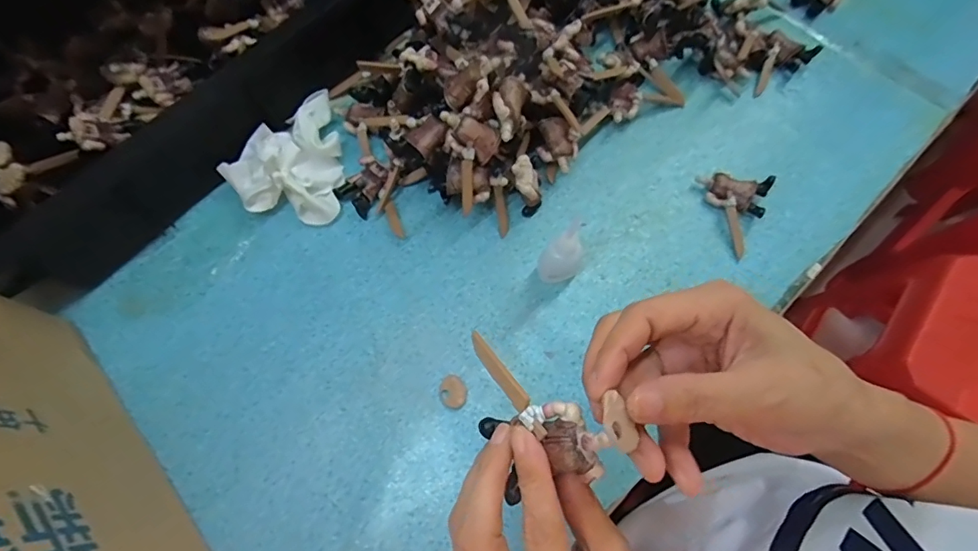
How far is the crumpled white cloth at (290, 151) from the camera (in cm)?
42.0
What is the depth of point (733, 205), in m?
0.414
